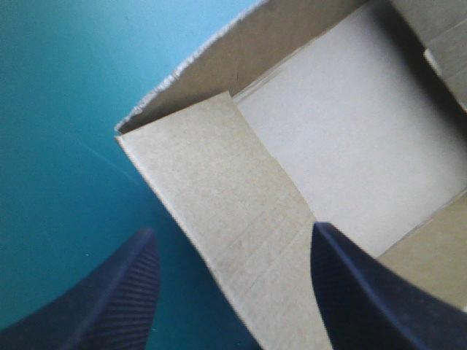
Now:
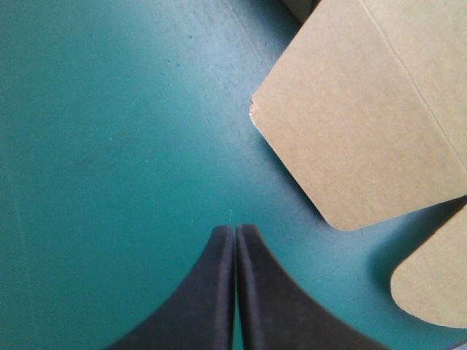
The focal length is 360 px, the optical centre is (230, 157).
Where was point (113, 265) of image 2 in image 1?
out of view
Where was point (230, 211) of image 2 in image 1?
out of view
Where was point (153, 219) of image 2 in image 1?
out of view
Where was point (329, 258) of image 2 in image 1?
out of view
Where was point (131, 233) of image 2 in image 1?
out of view
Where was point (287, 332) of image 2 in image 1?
on the gripper
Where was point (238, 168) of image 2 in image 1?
out of view
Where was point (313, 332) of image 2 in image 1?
on the gripper
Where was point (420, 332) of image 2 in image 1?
out of view
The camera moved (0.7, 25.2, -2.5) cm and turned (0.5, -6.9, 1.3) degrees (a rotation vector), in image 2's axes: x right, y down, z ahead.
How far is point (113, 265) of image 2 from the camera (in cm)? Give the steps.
In image 1: out of view, so can't triangulate
Depth by eye: about 30.2 cm
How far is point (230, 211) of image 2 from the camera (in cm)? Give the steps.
In image 1: out of view, so can't triangulate
Depth by eye: about 29.6 cm
